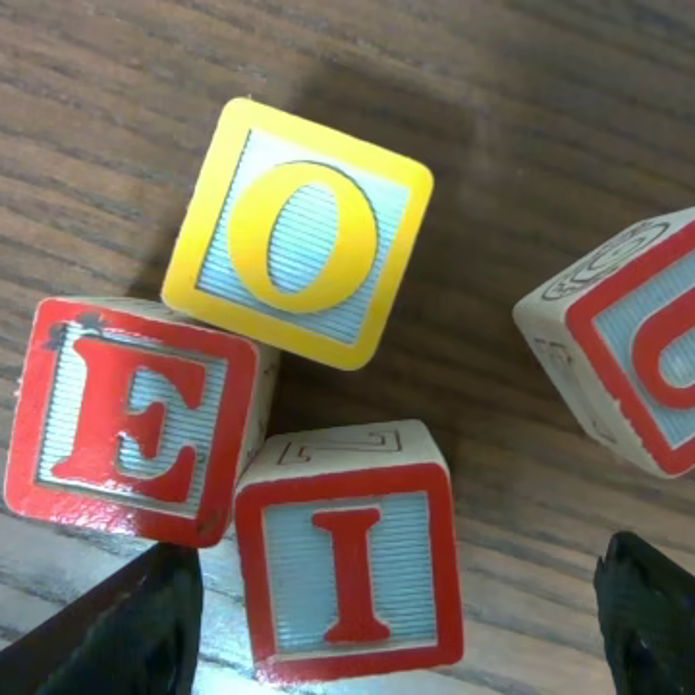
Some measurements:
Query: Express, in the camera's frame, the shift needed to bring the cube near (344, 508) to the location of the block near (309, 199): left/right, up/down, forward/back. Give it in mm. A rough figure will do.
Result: 4 millimetres left, 42 millimetres up, 4 millimetres back.
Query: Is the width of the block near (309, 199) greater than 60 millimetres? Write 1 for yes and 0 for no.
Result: 0
